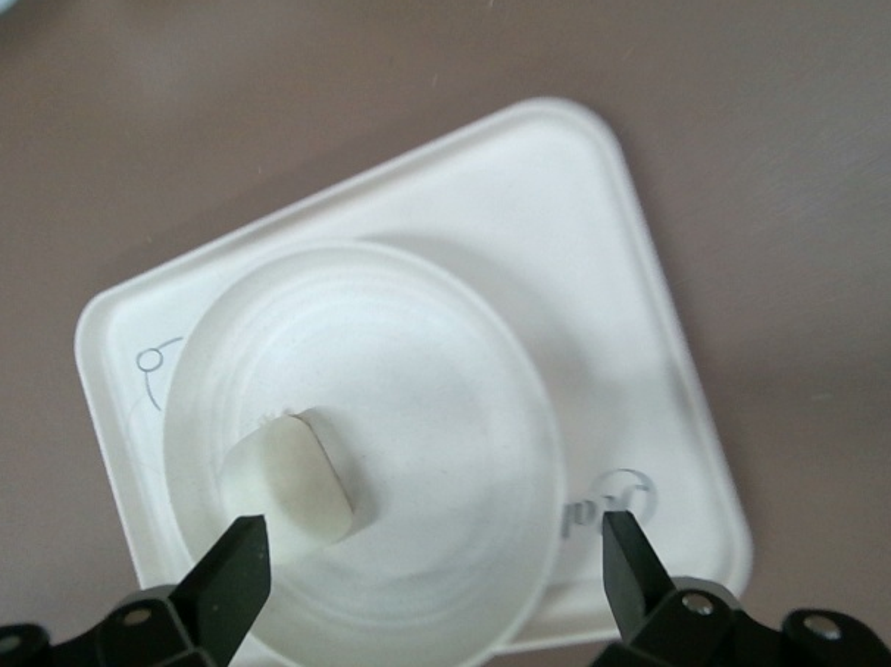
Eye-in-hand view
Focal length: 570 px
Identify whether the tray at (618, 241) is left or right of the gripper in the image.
Right for the tray at (618, 241).
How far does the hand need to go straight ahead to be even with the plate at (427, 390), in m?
Approximately 0.097 meters.
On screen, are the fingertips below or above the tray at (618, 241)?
The fingertips appear below the tray at (618, 241) in the shot.
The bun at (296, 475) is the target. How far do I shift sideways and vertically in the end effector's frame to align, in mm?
It's 69 millimeters left and 23 millimeters down.
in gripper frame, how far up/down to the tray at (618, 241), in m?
You'd move 0.082 meters up.
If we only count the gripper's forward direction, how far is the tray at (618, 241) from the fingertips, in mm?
Roughly 76 millimeters.
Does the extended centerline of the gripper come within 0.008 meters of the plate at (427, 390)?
no
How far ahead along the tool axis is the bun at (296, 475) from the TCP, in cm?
Roughly 9.1 centimeters.
